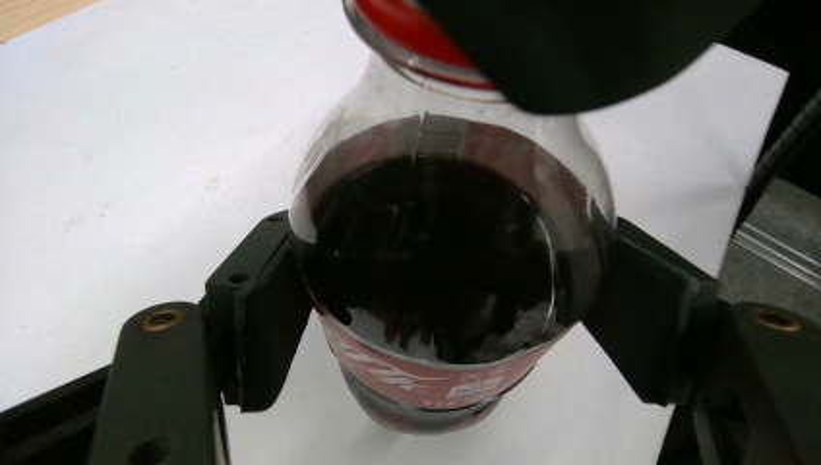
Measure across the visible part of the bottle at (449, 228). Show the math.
Actual size ≈ 6.4 cm
Endpoints: (294, 186), (602, 271)
Size in pixels = √((602 − 294)² + (271 − 186)²) = 320 px
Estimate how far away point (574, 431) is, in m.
0.20
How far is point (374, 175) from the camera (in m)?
0.07
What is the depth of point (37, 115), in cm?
27.2
